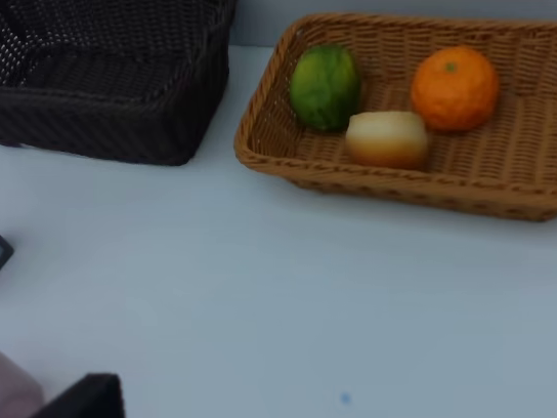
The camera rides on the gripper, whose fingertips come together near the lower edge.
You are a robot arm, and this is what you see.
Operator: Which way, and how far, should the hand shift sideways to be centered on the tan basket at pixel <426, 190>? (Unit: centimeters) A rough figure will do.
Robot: I'd say 7cm right.
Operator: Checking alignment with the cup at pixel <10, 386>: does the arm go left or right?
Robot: For the cup at pixel <10, 386>, it's left.
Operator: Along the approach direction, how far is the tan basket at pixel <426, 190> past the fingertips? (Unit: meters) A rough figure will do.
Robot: 0.34m.
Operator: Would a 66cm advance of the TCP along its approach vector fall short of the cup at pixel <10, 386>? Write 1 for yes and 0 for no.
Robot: 0
